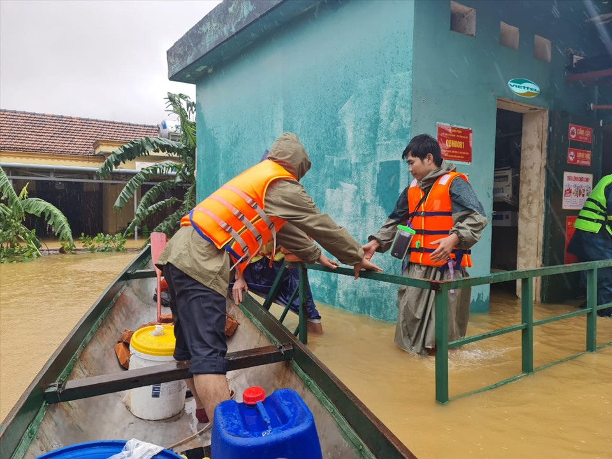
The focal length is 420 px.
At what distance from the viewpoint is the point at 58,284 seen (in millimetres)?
7926

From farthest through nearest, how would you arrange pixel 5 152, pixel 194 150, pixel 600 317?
pixel 5 152
pixel 194 150
pixel 600 317

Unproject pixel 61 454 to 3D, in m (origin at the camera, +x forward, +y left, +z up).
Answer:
(1.27, 0.74, -0.68)

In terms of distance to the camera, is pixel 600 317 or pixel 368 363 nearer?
pixel 368 363

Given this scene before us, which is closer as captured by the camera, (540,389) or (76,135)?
(540,389)

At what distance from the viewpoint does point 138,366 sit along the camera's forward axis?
2.51 m

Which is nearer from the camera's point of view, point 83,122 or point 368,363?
point 368,363

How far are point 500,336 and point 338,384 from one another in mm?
3040

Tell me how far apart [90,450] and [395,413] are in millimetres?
1884

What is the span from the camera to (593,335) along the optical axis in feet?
11.6

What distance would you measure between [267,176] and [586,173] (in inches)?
203

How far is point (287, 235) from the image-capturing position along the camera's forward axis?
99.0 inches

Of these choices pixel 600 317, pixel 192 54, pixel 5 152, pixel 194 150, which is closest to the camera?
pixel 600 317

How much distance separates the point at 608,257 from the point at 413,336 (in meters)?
2.79

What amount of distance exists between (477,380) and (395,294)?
56.9 inches

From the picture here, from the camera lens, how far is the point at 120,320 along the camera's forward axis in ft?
11.0

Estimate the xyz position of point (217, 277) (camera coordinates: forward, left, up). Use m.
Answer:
(2.05, 0.43, -0.24)

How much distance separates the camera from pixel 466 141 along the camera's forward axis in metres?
4.46

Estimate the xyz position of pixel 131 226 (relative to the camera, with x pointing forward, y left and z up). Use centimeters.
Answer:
(1101, 460, 8)

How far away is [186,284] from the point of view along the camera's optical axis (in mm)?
2072

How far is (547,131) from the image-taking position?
5.03m

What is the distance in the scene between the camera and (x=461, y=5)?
4.39 m

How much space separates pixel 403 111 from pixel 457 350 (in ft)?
7.67
